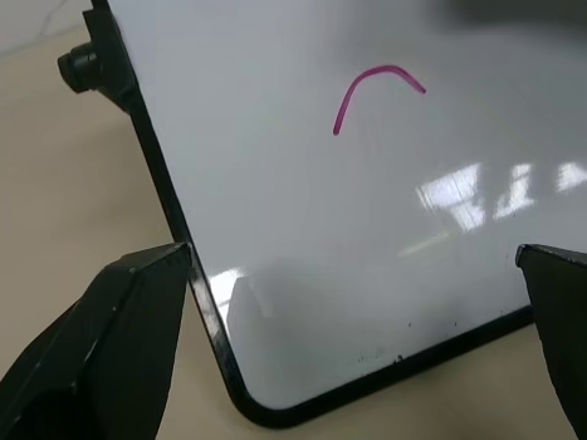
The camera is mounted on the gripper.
### How far does the drawing located at (387, 69) lie from the point of view of this shot? No need to be exact.
15 centimetres

### Tell me how far into the scene the surface at (422, 175) sits, measured from the camera. No need to be exact.
14 centimetres

### How far from the surface at (422, 175) is the drawing located at (387, 69)? No need to be exact.
4 centimetres

### Depth of the surface at (219, 172) from the viewer? No need to be exact.
15 centimetres

### What depth would a depth sensor at the camera report for the surface at (396, 106)? No need to be exact.
15 centimetres

### Between the surface at (123, 308) and the surface at (182, 280), which is nearer the lens?
The surface at (123, 308)

### How far back from the lens is the surface at (409, 400)? No need to be exact.
13 centimetres

### What's the camera's distance to the surface at (419, 196)? No need to be exact.
14 centimetres

